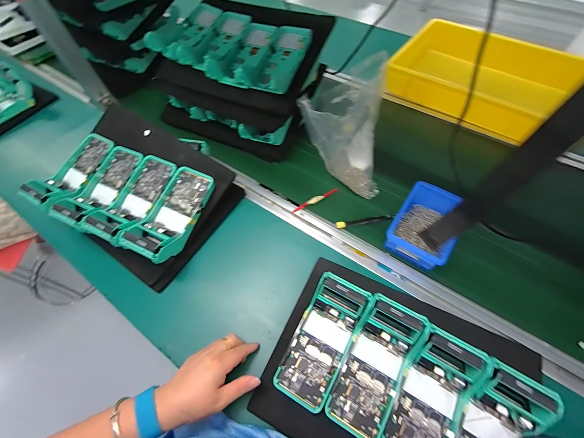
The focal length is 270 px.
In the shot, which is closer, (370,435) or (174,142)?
(370,435)

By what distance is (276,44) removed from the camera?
55.5cm

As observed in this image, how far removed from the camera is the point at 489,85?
0.441 metres

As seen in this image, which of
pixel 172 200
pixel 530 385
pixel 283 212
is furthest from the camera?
pixel 283 212

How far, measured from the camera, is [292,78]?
531 mm

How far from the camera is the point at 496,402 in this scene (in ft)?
1.085

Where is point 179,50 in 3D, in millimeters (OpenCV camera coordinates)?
(-229, -340, 541)

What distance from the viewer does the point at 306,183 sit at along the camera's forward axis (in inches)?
27.87

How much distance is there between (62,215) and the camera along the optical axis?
17.81 inches

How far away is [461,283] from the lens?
780 mm

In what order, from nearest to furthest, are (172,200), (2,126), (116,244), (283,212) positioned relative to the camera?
(116,244) < (172,200) < (283,212) < (2,126)

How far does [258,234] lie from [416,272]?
316 millimetres

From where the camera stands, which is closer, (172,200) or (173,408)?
(173,408)

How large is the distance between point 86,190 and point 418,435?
666 millimetres

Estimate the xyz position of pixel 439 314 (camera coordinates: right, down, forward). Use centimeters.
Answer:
(30.4, 19.7, 55.3)

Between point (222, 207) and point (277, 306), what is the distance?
9.13 inches

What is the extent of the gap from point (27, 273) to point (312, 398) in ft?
4.694

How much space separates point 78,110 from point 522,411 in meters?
1.107

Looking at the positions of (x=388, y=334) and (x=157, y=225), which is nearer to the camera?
(x=388, y=334)

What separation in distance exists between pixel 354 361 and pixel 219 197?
352mm

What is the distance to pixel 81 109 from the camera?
2.460 feet

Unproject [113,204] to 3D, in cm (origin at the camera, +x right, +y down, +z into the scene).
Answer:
(-32.7, -2.6, 49.2)

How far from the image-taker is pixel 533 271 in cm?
66.4
